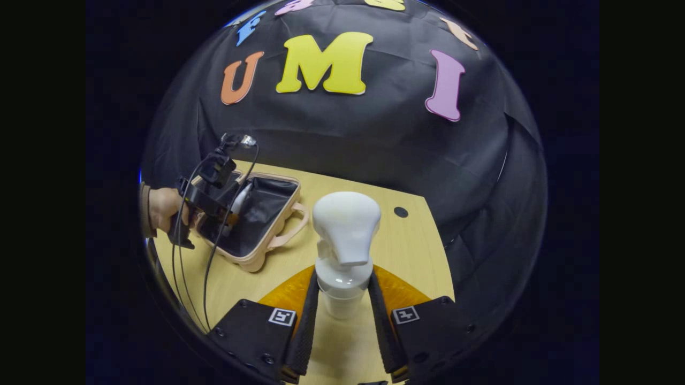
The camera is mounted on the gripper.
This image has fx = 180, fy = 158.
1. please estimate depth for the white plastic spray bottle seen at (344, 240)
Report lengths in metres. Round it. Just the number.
0.09
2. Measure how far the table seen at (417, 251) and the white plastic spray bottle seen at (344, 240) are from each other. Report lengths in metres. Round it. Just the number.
0.45
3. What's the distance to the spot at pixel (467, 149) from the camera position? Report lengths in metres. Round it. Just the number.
0.57
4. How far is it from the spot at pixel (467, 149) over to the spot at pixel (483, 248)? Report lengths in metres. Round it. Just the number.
0.60
